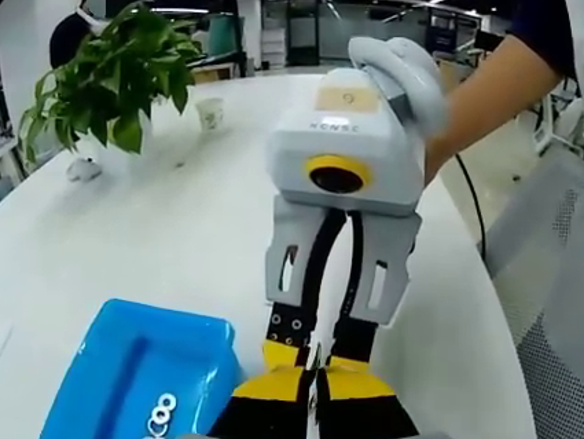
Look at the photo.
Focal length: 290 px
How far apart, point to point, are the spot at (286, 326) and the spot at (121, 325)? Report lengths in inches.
About 6.3in
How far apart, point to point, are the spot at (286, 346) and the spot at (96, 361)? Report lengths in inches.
About 6.4in
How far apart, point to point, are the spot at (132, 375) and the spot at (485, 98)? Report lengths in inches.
About 14.9in
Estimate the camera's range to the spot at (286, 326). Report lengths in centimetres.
About 15.3cm
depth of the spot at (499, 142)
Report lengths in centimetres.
About 292.4cm
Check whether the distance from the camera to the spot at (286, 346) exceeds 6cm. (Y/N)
Y
